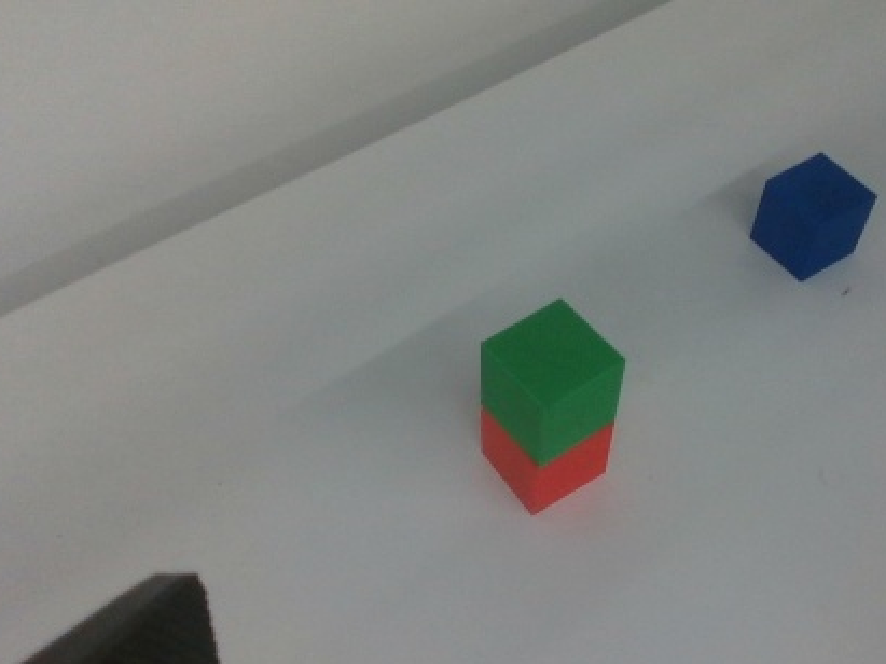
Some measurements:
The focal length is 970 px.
Distance from the fingertips to the green cube at <550, 365>: 13 in.
